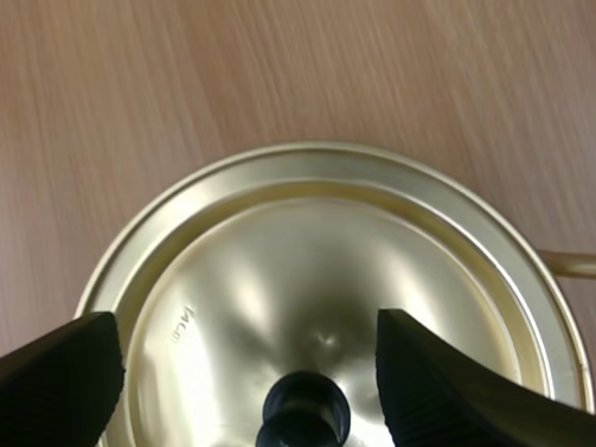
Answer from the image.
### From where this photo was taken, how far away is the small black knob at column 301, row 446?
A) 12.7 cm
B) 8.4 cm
A

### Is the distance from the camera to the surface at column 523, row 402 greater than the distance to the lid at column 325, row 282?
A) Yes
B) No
B

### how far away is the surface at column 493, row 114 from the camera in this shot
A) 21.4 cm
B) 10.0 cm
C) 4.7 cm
A

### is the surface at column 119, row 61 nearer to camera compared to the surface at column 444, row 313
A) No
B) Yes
A

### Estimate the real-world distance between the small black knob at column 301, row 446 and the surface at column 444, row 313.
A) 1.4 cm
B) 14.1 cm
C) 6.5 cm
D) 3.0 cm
C

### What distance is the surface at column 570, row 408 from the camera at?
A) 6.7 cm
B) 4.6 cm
A

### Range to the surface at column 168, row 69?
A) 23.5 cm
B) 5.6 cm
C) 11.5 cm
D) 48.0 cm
A

